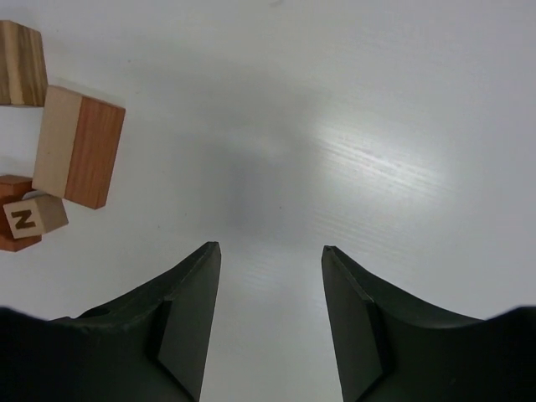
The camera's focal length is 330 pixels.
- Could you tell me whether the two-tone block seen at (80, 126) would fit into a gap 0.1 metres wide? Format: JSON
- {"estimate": true}
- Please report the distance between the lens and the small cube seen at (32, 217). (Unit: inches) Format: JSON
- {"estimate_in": 10.6}
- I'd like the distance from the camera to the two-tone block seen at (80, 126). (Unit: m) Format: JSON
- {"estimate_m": 0.266}
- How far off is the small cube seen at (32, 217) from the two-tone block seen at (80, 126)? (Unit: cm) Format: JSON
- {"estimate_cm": 8.6}
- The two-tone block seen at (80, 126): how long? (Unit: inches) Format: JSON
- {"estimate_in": 3.5}
